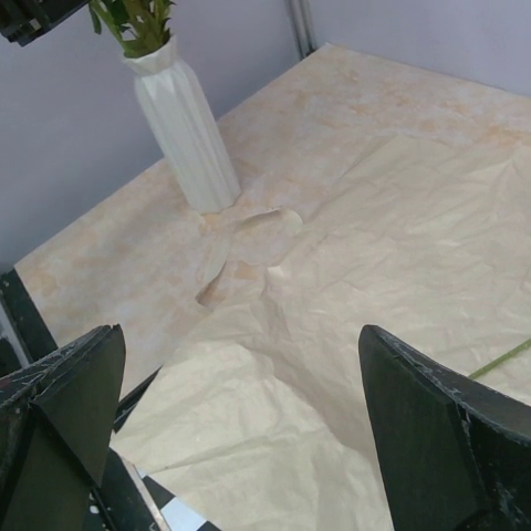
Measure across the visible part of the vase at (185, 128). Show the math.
Real size ≈ 7.7 cm
Opposite edges: (157, 141), (213, 116)
Apparent size = √((213 - 157)² + (141 - 116)²) = 61 px
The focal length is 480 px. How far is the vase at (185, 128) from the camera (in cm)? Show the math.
Depth = focal length × real size / apparent size = 480 × 7.7 / 61 = 60.6 cm
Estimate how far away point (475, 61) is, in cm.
70.0
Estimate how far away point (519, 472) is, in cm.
6.2
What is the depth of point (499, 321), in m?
0.466
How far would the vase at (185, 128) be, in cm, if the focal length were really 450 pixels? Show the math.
Depth = focal length × real size / apparent size = 450 × 7.7 / 61 = 56.8 cm
